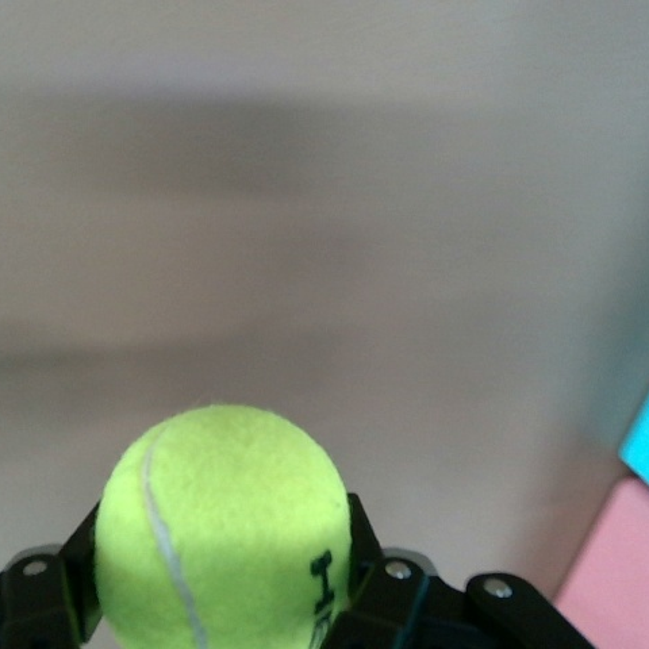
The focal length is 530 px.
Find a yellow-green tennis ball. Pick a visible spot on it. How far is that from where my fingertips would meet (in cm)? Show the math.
Where the fingertips would meet: pixel (235, 517), depth ≈ 16.4 cm
Yellow-green tennis ball: pixel (222, 523), depth ≈ 11.1 cm
Ahead = object depth - fingertip depth = 11.1 - 16.4 = -5.3 cm
Right of the fingertips ≈ 0.1 cm
Down from the fingertips ≈ -1.8 cm
Total distance = sqrt(ahead^2 + right^2 + down^2) = sqrt((-5.3)^2 + 0.1^2 + (-1.8)^2) = 5.6 cm
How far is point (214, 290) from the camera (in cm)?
20.1
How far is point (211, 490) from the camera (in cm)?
11.5
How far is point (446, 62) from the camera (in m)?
0.191
